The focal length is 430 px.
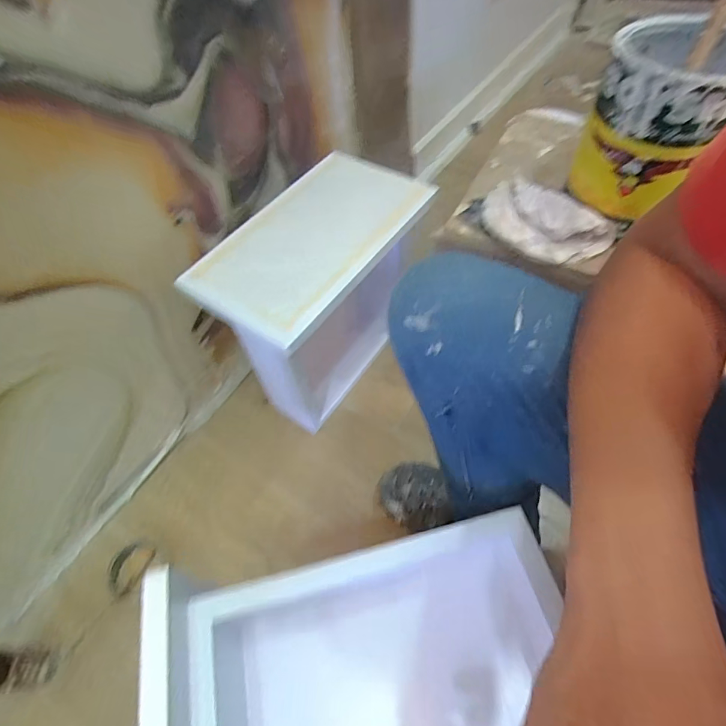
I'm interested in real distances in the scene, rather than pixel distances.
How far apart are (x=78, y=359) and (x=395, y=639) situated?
1.767ft

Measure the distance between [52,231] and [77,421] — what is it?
10.91 inches

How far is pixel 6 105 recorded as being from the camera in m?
0.409

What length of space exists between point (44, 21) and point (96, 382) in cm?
43.1

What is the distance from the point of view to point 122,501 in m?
0.741

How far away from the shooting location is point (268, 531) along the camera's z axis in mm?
734

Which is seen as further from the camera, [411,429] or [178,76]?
[411,429]

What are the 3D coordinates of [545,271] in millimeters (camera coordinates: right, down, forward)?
(246, -124, 584)

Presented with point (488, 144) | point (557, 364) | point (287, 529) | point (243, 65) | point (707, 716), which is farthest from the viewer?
point (488, 144)

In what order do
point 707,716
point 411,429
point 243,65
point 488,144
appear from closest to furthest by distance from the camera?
point 707,716 < point 243,65 < point 411,429 < point 488,144

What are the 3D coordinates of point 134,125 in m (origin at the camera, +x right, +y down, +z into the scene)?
(-0.263, -0.273, 0.497)

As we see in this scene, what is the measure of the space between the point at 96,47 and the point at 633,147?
0.576 metres

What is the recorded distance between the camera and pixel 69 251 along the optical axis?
1.719 ft

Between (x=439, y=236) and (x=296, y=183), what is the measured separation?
0.234m

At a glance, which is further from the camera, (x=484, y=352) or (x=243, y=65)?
(x=243, y=65)

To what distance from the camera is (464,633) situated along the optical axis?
1.461 ft

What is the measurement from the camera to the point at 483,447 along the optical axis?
0.376m

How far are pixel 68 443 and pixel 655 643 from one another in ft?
2.352

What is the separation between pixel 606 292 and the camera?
12.09 inches

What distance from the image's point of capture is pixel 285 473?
782 millimetres

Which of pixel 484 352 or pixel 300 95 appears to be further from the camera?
pixel 300 95

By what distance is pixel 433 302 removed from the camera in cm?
33.0

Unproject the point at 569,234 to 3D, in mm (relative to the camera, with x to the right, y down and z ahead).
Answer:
(270, -167, 565)
